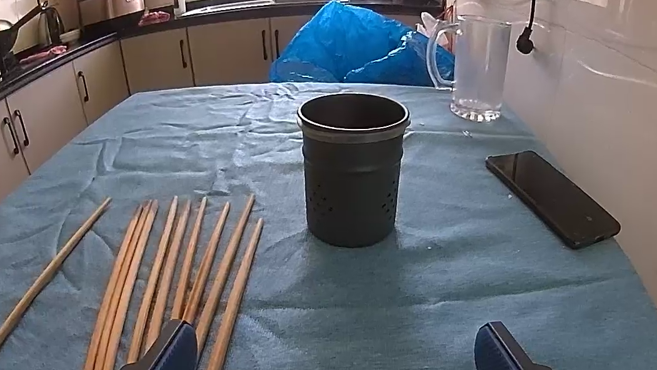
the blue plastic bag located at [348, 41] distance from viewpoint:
85 cm
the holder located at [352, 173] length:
12 cm
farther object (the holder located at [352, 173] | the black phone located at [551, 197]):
the black phone
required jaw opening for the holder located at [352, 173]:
7 cm
